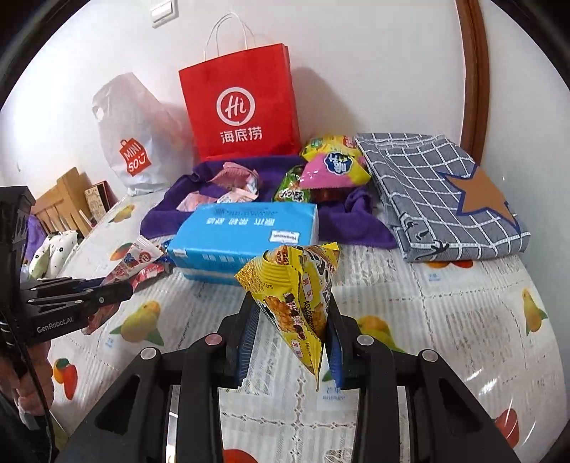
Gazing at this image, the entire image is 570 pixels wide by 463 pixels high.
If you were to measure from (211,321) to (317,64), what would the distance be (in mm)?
544

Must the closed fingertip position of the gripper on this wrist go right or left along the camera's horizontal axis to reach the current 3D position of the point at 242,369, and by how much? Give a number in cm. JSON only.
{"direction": "left", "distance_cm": 1.8}

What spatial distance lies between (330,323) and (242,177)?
311mm

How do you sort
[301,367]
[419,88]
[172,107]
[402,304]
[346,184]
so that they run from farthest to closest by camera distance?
[172,107] > [419,88] > [346,184] > [402,304] > [301,367]

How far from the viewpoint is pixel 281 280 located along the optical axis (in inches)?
3.11

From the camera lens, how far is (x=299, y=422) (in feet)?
0.411

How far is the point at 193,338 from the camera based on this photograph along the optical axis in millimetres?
189

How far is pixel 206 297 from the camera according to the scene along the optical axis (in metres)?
0.228

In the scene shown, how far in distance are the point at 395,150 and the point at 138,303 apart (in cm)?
51.9

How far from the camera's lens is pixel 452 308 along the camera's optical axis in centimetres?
17.8

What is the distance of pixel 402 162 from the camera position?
37.0 cm

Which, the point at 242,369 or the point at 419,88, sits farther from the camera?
the point at 419,88

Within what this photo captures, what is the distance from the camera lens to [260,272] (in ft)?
0.273

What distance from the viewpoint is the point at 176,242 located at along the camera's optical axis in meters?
0.216

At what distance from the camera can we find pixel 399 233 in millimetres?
256

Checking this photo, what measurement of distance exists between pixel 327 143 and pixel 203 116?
276 mm

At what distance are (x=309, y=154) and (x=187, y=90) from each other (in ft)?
0.992

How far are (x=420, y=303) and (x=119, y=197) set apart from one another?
1.017 m

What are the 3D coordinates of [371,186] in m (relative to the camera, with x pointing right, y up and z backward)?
(0.145, 0.099, -0.359)

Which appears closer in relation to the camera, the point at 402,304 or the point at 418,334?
the point at 418,334

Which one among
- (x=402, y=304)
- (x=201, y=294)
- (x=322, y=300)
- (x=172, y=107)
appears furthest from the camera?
(x=172, y=107)

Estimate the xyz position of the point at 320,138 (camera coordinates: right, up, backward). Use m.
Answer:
(0.069, 0.236, -0.454)

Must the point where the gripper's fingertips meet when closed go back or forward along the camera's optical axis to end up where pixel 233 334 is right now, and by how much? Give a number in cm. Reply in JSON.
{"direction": "back", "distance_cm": 5.1}

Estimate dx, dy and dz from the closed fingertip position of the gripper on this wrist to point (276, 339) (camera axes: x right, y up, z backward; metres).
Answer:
(-0.013, -0.052, -0.056)

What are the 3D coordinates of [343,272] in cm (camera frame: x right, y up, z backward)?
(6.0, -3.3, -23.7)

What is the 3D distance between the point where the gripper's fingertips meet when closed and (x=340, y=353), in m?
0.061

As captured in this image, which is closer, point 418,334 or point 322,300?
point 322,300
